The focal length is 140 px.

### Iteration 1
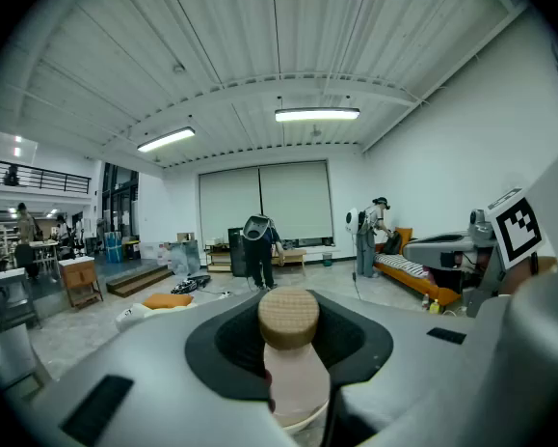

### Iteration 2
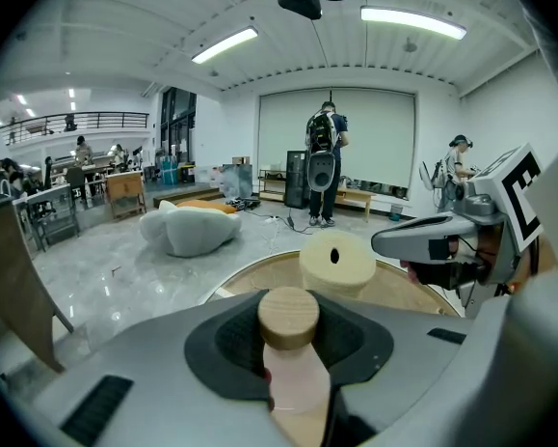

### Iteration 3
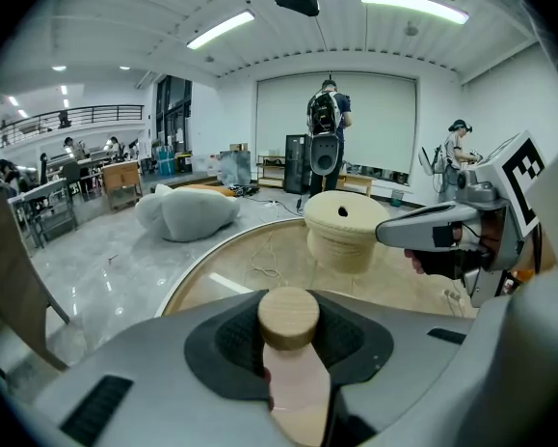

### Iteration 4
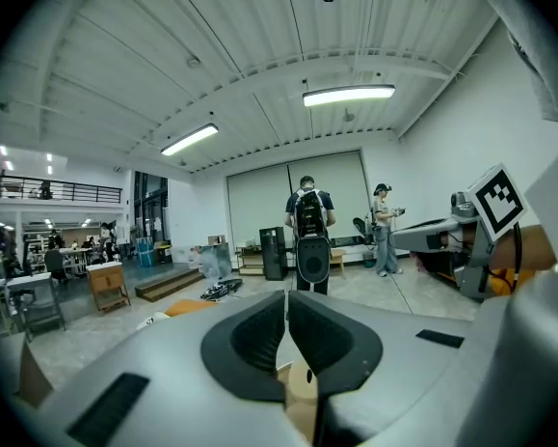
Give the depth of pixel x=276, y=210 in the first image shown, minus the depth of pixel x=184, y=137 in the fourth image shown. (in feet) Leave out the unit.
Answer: 6.2
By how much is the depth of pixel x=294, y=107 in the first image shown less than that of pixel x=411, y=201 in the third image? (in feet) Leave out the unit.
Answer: 1.0
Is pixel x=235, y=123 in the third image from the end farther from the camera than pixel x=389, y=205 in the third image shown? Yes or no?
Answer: Yes
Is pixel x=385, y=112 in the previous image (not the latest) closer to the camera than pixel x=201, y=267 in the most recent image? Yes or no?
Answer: Yes
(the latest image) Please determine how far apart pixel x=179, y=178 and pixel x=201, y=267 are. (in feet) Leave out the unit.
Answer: 8.4
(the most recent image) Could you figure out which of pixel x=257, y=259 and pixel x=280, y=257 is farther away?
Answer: pixel x=257, y=259
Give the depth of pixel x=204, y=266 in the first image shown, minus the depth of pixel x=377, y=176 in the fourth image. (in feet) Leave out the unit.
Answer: 3.0
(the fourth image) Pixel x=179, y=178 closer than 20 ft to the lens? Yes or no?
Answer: Yes
